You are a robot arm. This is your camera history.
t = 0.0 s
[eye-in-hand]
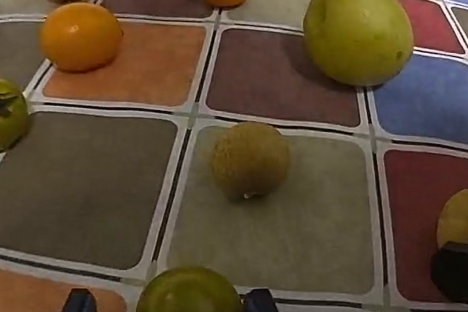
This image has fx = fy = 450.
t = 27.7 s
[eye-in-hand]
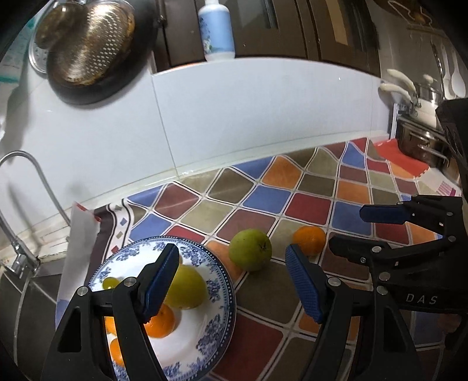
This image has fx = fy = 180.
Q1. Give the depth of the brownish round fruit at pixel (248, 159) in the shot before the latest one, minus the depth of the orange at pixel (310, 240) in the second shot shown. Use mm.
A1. -43 millimeters

